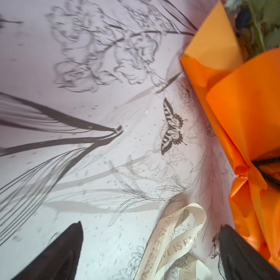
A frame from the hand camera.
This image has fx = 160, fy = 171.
lateral and vertical fingertip move to the cream lettered ribbon @ (167, 240)	right by 2.8 cm, down by 13.5 cm
TCP advance needed to reach the cream lettered ribbon @ (167, 240)	8.6 cm
